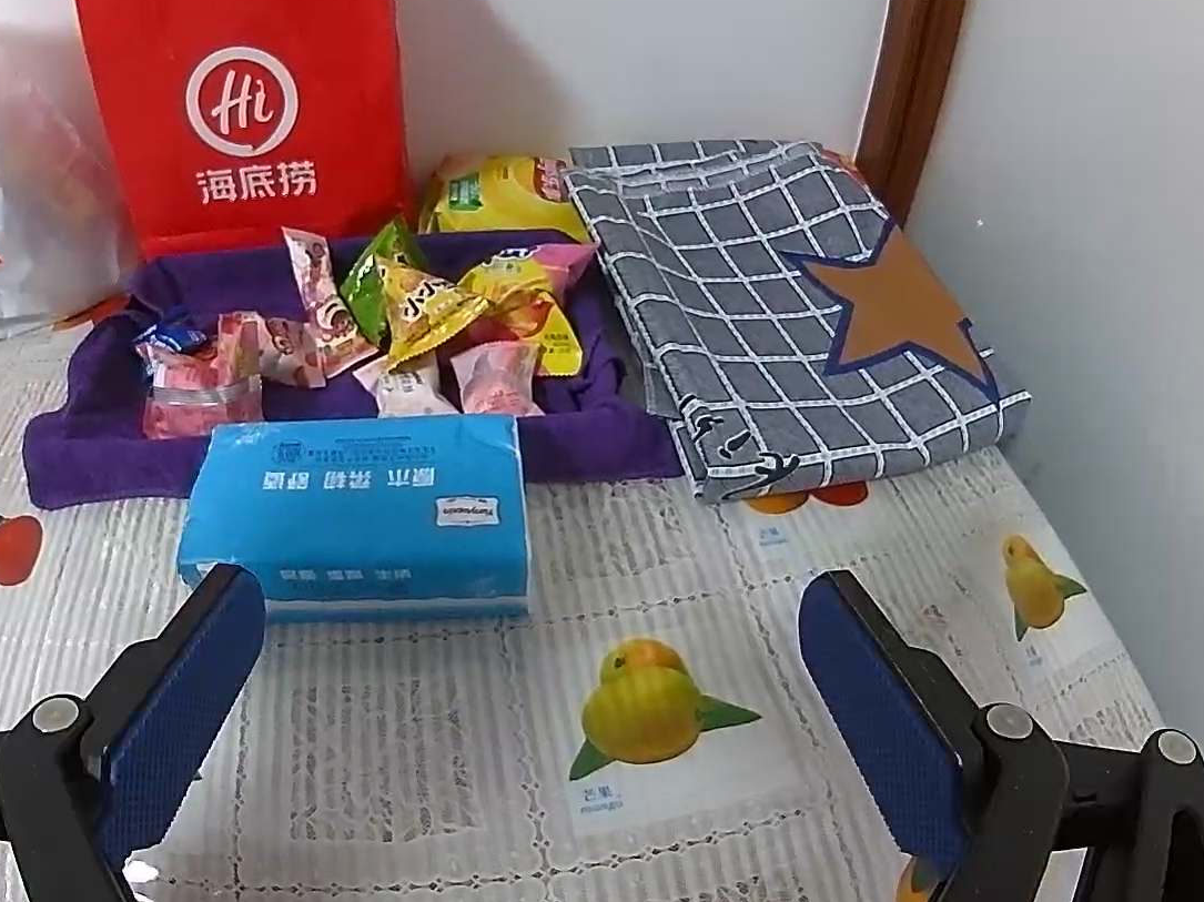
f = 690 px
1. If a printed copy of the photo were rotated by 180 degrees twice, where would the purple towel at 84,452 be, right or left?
left
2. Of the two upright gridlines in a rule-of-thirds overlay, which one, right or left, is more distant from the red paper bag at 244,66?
right
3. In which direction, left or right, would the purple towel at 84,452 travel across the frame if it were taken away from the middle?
left
